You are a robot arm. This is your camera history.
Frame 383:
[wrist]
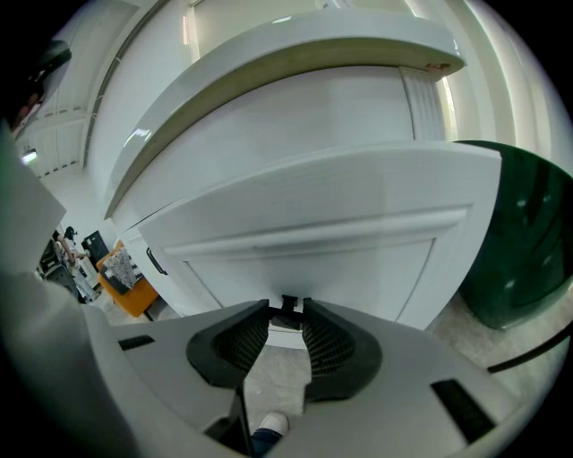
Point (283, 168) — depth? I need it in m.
0.145 meters
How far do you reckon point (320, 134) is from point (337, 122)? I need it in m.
0.022 meters
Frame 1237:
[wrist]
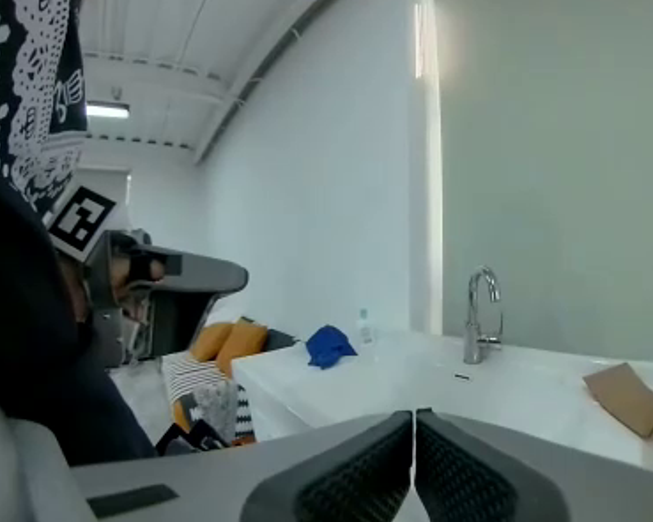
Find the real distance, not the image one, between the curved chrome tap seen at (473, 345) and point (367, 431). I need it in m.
0.634 meters
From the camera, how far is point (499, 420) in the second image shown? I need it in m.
0.359 meters
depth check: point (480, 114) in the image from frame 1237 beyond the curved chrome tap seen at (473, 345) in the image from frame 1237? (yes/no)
yes
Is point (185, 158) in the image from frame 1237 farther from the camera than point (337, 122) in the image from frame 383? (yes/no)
yes
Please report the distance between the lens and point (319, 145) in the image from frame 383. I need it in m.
0.126 meters
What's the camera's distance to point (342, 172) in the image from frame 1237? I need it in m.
1.188 meters
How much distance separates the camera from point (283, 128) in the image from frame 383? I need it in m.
0.123 meters
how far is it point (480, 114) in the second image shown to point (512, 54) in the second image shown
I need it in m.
0.273 meters
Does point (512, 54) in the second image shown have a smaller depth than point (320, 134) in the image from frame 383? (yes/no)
no
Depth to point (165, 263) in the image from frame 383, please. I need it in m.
0.319 meters
